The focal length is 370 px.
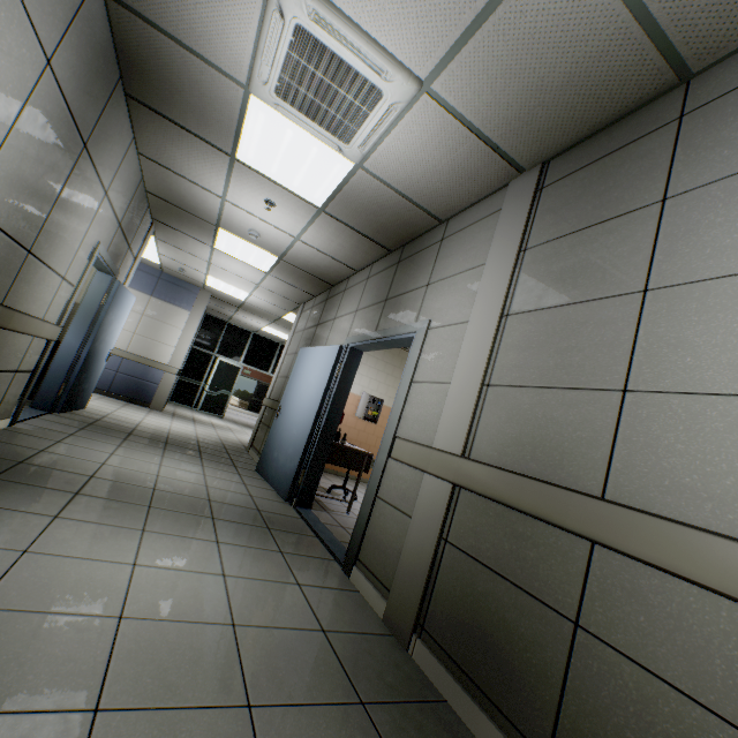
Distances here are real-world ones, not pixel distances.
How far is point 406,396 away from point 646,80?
2389 mm

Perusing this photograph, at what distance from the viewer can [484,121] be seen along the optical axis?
247 centimetres

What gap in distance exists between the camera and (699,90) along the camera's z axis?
1.83 m

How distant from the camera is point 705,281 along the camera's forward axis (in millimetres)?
1503

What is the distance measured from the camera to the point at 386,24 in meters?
2.09

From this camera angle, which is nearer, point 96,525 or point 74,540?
point 74,540

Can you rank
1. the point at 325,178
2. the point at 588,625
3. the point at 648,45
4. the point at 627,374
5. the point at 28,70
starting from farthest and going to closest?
the point at 325,178, the point at 28,70, the point at 648,45, the point at 627,374, the point at 588,625

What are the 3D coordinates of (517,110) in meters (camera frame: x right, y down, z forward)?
(0.93, -1.63, 2.32)

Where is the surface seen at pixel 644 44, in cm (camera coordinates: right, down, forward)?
(134, -158, 180)

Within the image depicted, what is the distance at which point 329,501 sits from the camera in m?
5.37

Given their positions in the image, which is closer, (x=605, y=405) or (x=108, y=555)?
(x=605, y=405)

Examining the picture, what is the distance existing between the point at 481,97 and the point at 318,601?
334cm

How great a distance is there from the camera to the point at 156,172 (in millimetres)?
4539

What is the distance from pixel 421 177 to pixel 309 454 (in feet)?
10.6

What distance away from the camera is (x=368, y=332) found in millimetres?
4277

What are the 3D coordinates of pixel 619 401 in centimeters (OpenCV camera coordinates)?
(110, 14, 162)

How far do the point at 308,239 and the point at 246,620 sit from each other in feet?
14.2

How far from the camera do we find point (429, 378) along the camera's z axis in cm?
293

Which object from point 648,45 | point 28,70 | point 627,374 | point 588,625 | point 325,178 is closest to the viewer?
point 588,625

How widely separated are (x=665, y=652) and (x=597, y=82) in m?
2.65

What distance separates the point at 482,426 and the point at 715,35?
215cm

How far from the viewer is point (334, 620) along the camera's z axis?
7.13 ft

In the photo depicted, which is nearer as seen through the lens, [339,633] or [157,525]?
[339,633]
